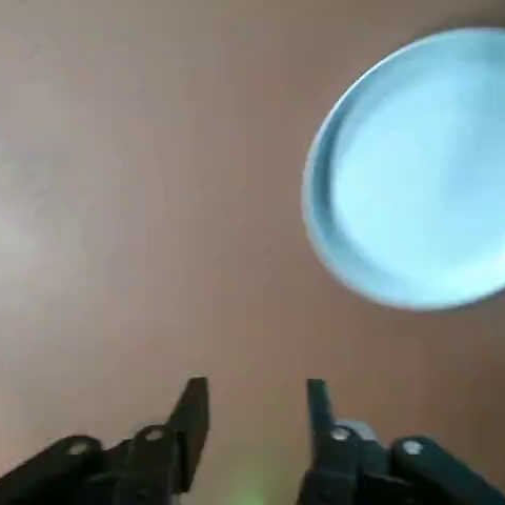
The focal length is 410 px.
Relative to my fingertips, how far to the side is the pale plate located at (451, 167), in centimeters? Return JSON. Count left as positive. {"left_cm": -12.5}
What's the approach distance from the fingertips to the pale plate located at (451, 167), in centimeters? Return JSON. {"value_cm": 13.6}
